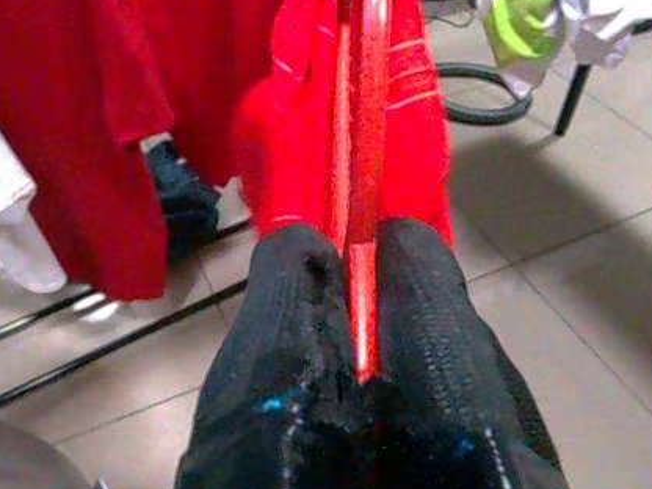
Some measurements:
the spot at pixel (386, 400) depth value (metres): 0.065
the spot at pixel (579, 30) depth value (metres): 0.542
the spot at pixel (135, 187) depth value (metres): 0.862
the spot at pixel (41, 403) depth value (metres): 1.004
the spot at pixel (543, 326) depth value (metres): 1.068
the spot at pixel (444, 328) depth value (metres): 0.068
